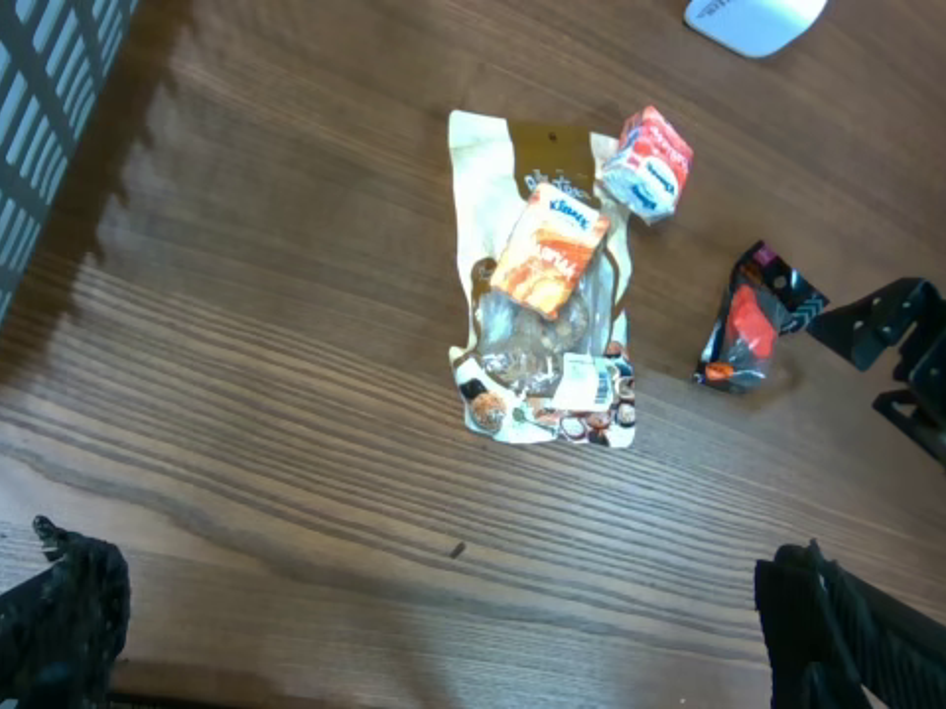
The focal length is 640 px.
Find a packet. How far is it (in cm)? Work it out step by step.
Pixel: (544, 373)
Edge pixels: (542, 125), (542, 440)
Size in the image = 440 - 125 = 315 px
True size ≈ 22.4 cm
Distance = focal length · true size / size in the image = 640 · 22.4 / 315 = 45.5 cm
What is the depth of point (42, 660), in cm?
7.7
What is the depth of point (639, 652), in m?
0.494
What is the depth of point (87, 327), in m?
0.367
